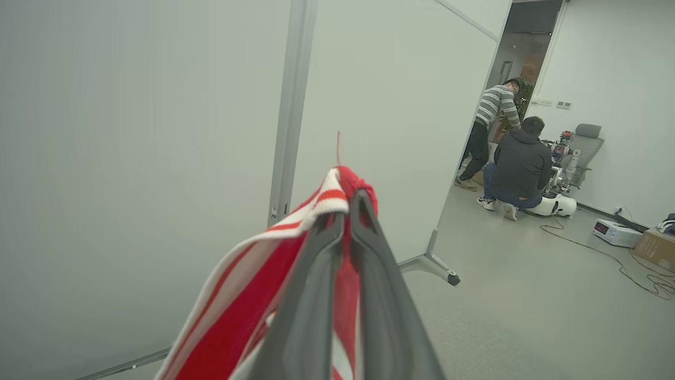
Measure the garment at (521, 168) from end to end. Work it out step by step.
Real size ≈ 63.1 cm
Edge pixels: (519, 196), (526, 131)
Size in pixels = √((526 − 519)² + (196 − 131)²) = 65 px
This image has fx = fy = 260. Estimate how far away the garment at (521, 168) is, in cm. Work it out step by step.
Depth = focal length × real size ÷ size in pixels = 260 × 63.1 ÷ 65 = 252.4 cm
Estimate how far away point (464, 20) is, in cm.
102.5
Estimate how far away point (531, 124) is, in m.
2.44
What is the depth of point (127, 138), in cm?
52.4
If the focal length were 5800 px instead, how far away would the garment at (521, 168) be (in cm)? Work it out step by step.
Depth = focal length × real size ÷ size in pixels = 5800 × 63.1 ÷ 65 = 5630.5 cm
